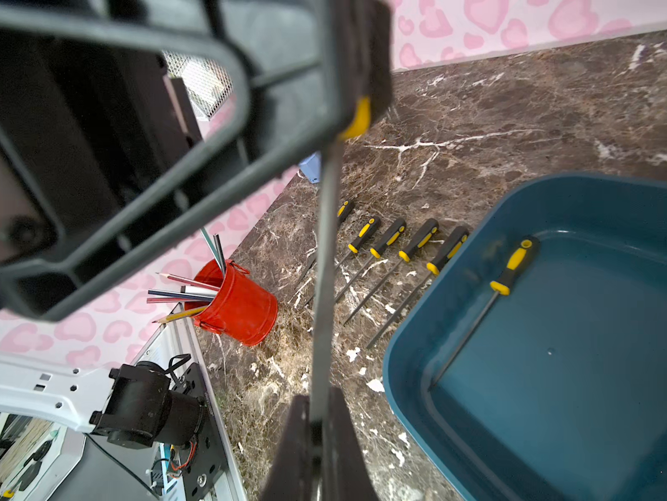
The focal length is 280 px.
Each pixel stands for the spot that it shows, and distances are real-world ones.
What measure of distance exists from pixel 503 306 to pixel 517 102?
0.295 meters

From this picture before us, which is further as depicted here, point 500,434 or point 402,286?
point 402,286

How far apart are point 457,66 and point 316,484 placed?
2.133ft

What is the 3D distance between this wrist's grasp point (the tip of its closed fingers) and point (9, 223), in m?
0.094

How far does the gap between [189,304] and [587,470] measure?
0.447 metres

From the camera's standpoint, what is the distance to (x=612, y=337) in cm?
24.2

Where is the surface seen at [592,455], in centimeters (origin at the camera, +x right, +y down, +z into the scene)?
(18.0, 13.4, 21.4)

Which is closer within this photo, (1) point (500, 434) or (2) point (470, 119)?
(1) point (500, 434)

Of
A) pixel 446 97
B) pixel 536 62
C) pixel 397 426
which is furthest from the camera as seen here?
pixel 446 97

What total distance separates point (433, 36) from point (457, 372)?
1.969ft

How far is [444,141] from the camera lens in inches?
18.19

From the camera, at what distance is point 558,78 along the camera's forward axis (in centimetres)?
40.9

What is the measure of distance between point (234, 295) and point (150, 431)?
18.7cm

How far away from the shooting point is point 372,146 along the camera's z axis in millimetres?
564

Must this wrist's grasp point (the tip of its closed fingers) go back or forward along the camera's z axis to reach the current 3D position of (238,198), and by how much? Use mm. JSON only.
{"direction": "back", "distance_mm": 50}

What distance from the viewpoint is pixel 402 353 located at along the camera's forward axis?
269 mm

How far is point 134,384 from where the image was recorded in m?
0.336

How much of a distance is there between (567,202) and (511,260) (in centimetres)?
6.5

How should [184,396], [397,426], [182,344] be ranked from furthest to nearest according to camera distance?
[182,344] > [184,396] > [397,426]

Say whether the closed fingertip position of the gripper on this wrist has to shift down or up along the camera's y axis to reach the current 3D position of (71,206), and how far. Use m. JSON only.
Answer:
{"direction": "up", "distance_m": 0.060}

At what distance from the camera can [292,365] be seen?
0.391 metres

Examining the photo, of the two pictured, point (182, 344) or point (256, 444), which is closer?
point (256, 444)

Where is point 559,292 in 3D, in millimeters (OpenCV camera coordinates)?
(203, 36, 275)

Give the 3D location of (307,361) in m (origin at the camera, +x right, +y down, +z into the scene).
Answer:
(-0.038, 0.142, 0.382)

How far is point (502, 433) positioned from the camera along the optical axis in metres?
0.243

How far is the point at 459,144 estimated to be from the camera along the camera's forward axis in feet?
1.453

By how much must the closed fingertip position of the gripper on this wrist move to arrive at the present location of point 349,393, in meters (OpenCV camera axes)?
(0.021, 0.104, 0.234)
